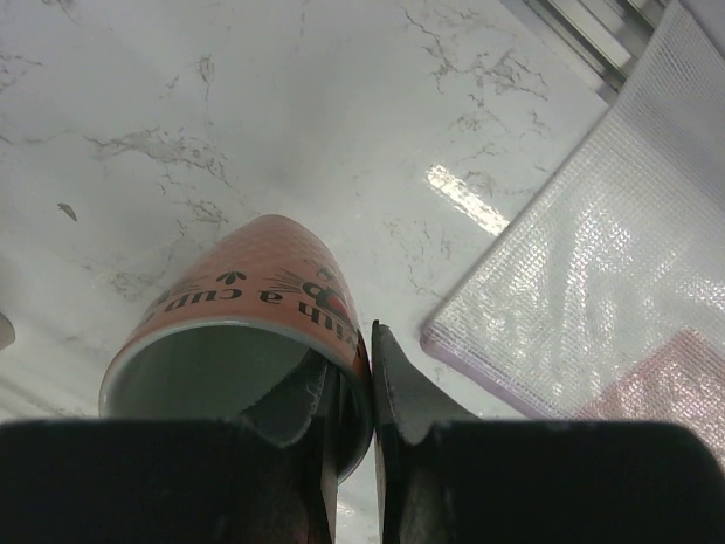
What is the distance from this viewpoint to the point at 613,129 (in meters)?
0.23

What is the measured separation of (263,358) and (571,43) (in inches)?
8.50

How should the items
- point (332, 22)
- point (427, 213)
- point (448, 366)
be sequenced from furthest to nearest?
point (448, 366)
point (427, 213)
point (332, 22)

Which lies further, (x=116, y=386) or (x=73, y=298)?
(x=73, y=298)

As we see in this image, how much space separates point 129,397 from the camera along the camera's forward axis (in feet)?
0.40

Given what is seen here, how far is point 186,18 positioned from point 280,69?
0.166ft

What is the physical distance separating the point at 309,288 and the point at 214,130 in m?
0.15

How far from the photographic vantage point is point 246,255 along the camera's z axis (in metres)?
0.13

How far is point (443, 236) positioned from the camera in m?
0.26

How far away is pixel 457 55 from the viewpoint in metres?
0.23

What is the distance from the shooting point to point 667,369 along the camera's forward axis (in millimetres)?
277

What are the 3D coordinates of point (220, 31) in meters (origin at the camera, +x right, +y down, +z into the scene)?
(-0.070, -0.119, 0.223)

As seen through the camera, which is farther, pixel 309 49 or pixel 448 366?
pixel 448 366

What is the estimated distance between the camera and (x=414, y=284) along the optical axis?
0.26 metres

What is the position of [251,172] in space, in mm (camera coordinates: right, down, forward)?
(-59, -53, 245)

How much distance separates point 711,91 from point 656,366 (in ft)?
0.52

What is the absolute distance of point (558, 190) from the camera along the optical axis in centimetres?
24.3
